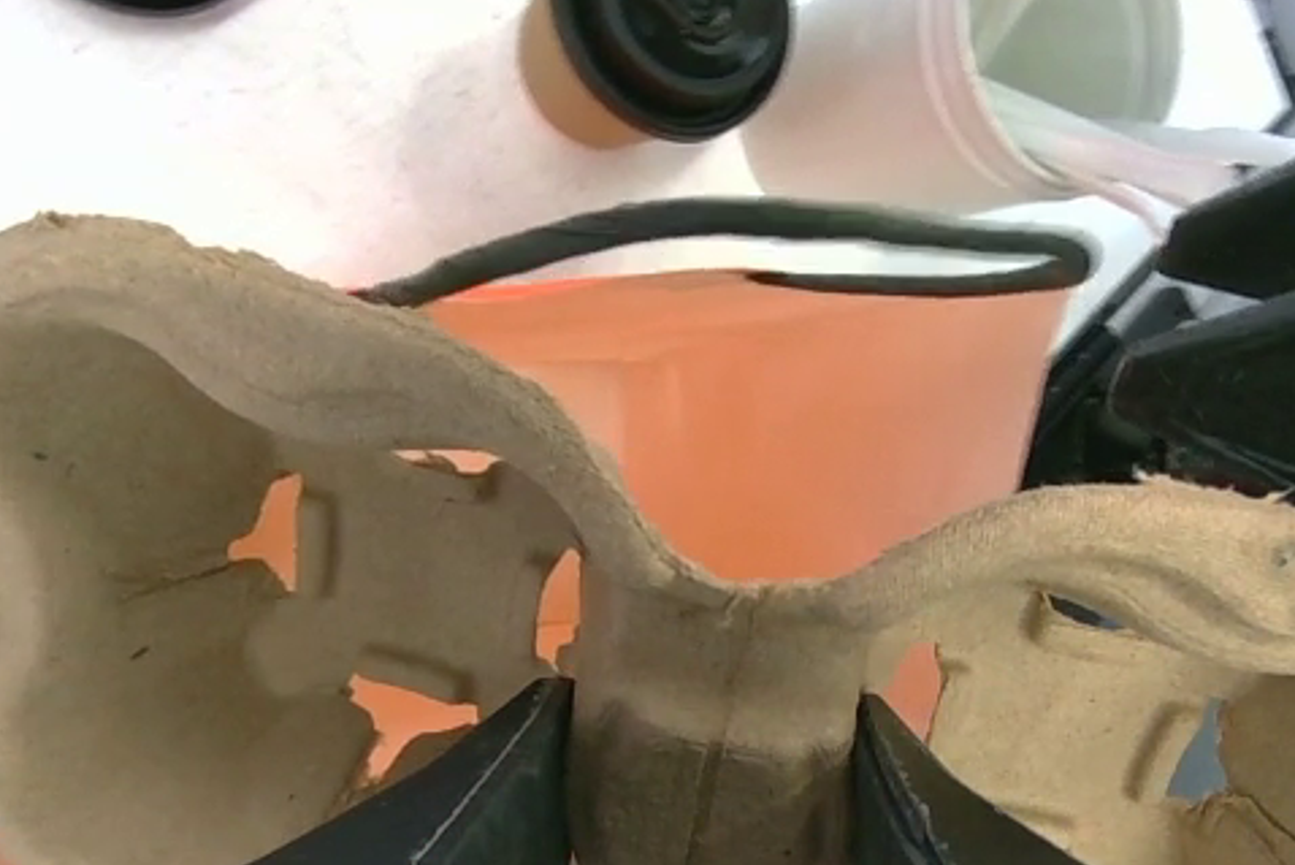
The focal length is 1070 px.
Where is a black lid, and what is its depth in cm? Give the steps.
Position in the image: (673, 14)
Edge pixels: (559, 33), (789, 33)
Apparent size = 789 - 559 = 230 px
Physical size ≈ 8.0 cm
Distance = focal length · physical size / apparent size = 1070 · 8.0 / 230 = 37.2 cm
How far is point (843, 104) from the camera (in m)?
0.408
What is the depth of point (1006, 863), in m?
0.086
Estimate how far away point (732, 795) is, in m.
0.126
